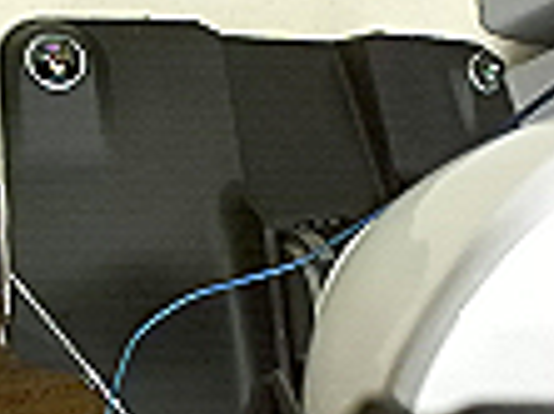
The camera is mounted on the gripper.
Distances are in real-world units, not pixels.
Q1. Please determine how far apart the point at [421, 52] and the point at [102, 162] are.
A1. Somewhere around 43.8 centimeters.

Q2. Depth reading at the point at [546, 251]?
A2. I'd estimate 16.5 centimeters.

Q3. Judging from the image, how far is the point at [182, 386] from the point at [127, 102]?
A3. Around 27.2 centimeters, point to point.

Q4. Camera distance of the point at [127, 102]?
A4. Estimated at 43.2 centimeters.

